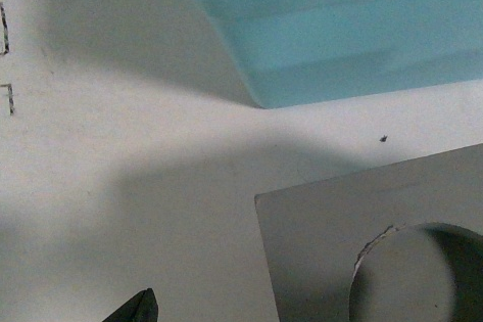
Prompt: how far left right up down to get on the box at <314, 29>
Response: right: 0.2 inches / up: 2.1 inches

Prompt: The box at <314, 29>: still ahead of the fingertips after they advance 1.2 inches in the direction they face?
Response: yep

